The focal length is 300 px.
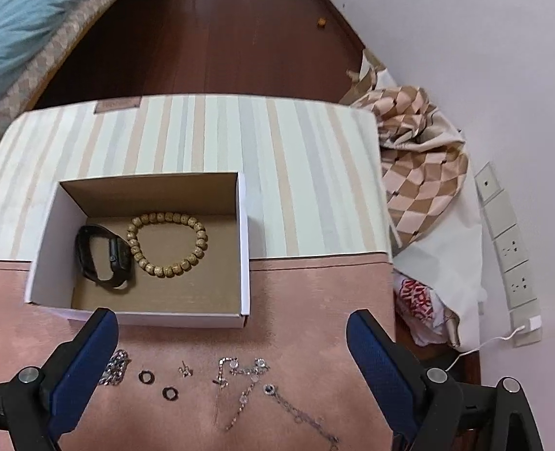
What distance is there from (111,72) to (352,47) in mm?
1190

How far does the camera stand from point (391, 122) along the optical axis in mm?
692

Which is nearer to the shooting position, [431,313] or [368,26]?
[431,313]

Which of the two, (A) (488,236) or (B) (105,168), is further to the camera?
(A) (488,236)

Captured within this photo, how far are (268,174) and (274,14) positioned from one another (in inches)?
63.13

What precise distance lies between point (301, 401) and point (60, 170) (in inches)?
15.25

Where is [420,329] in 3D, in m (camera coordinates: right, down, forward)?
(0.357, 0.246, 0.643)

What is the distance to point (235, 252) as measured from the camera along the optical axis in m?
0.288

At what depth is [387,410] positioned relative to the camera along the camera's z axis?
7.4 cm

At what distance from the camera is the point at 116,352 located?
22.9cm

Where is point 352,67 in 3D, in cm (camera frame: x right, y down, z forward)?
(37.5, -73.0, 124.0)

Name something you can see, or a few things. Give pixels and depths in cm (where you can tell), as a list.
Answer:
- box [142,317]: 19.7 cm
- chains [268,389]

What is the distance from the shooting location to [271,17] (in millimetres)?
1420

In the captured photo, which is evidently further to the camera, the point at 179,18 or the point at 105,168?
the point at 179,18

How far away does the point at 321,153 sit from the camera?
1.187 feet

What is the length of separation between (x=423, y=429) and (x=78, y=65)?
1.665 m

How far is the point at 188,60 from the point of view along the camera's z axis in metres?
1.138

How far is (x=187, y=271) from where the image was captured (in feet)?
0.898
